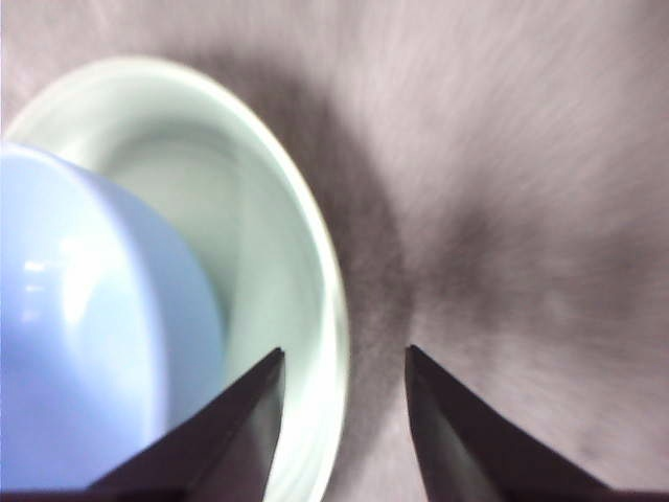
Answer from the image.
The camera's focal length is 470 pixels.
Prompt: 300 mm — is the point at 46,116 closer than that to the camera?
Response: Yes.

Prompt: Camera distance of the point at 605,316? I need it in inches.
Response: 5.1

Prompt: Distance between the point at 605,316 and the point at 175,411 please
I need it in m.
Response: 0.118

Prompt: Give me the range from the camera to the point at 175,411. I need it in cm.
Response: 12.4

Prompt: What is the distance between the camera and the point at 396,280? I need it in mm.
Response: 155

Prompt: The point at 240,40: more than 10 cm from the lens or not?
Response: Yes.

